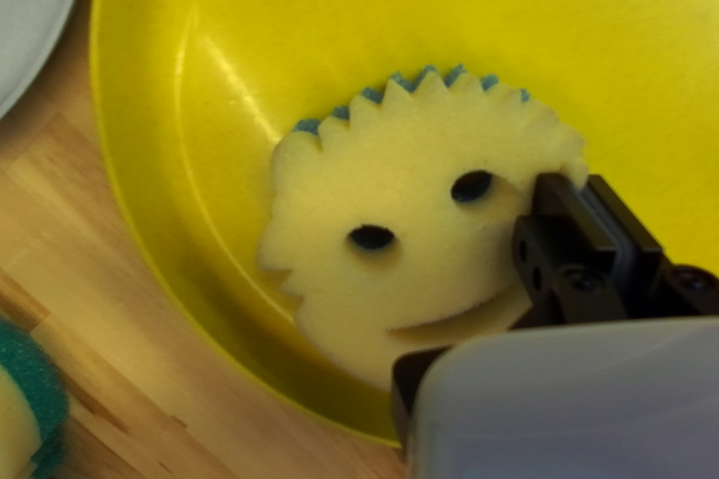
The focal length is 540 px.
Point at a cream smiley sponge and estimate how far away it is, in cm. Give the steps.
Pixel: (405, 176)
Opposite edges: (282, 286), (579, 135)
Size in pixels = √((579 − 282)² + (286 − 135)²) = 333 px
Actual size ≈ 9.9 cm
Depth = focal length × actual size / size in pixels = 540 × 9.9 / 333 = 16.1 cm
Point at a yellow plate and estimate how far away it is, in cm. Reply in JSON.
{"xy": [660, 32], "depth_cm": 17.1}
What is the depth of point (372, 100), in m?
0.15
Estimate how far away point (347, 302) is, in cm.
17.3
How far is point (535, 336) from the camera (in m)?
0.08
